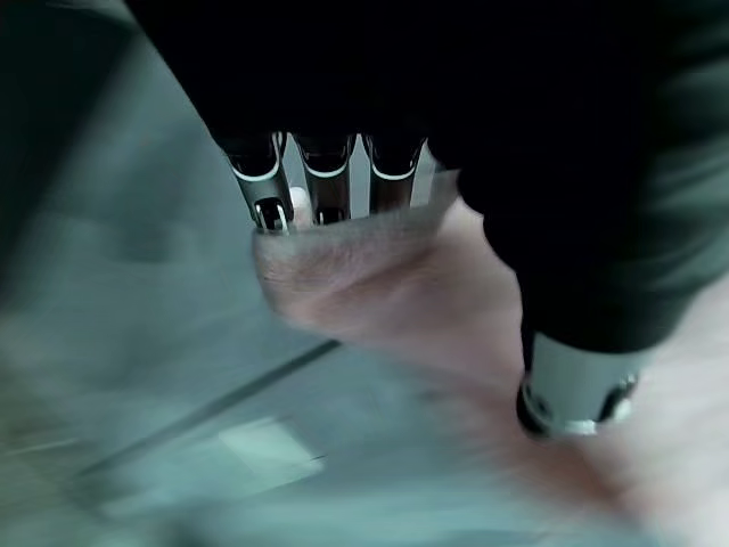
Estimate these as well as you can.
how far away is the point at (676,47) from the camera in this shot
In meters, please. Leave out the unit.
0.042
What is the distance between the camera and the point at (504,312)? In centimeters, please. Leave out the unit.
22.6
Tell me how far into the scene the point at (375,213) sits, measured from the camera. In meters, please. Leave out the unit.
0.165
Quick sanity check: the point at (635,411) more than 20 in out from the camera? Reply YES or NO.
NO
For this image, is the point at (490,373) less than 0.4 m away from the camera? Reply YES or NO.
YES
